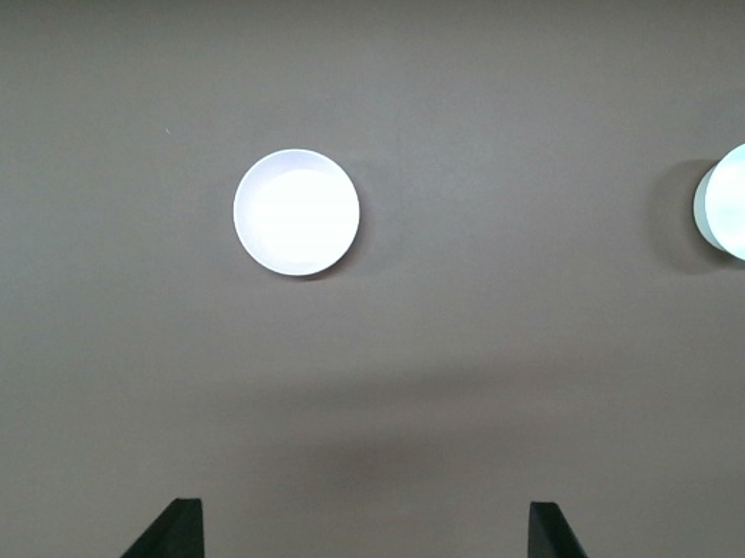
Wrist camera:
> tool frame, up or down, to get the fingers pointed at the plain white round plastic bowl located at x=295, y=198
In the gripper frame, the vertical direction toward the plain white round plastic bowl located at x=295, y=198 is up.
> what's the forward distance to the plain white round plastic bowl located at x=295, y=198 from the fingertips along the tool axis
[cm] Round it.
Approx. 41 centimeters.
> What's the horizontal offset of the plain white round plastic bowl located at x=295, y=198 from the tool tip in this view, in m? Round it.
0.10 meters left to line up with the plain white round plastic bowl located at x=295, y=198.
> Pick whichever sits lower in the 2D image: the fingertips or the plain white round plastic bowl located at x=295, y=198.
The fingertips are lower in the 2D image.
